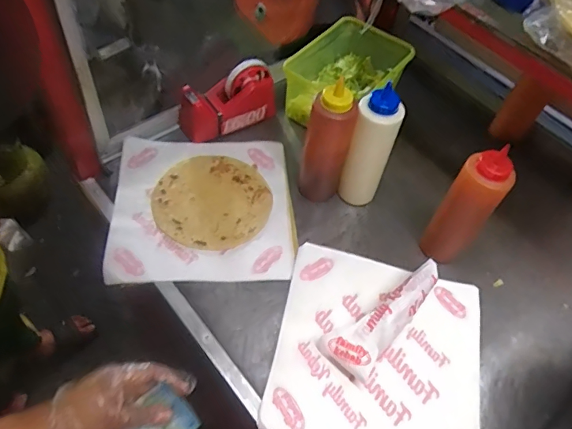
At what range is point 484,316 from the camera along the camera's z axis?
635mm

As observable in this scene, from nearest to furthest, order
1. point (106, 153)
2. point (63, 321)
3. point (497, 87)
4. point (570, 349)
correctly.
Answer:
point (570, 349), point (106, 153), point (497, 87), point (63, 321)

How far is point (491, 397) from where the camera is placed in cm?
56.9

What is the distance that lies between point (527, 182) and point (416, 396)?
0.488 metres

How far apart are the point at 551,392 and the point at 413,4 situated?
51.3 centimetres

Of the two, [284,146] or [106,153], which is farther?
[284,146]

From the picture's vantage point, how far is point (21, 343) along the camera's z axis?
1515 millimetres

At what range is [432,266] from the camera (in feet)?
2.049

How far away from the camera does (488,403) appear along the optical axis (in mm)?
563

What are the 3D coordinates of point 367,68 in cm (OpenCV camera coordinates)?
(15.8, -28.3, 89.6)

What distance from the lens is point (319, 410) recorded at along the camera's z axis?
54.0 centimetres

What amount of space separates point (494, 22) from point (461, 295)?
1.157 ft

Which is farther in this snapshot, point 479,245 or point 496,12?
point 479,245

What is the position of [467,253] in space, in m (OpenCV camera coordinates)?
(0.267, 0.058, 0.682)

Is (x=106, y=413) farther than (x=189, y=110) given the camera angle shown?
No

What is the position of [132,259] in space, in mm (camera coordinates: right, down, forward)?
(-207, 61, 625)

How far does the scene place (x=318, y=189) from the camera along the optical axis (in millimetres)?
724

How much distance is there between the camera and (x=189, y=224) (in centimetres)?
67.9

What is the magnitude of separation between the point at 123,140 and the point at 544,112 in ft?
2.323

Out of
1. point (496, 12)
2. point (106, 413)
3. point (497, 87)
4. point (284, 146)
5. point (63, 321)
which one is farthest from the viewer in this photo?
point (63, 321)

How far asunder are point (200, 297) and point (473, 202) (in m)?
0.373

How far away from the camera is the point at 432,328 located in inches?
24.11

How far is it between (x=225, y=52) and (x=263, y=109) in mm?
152
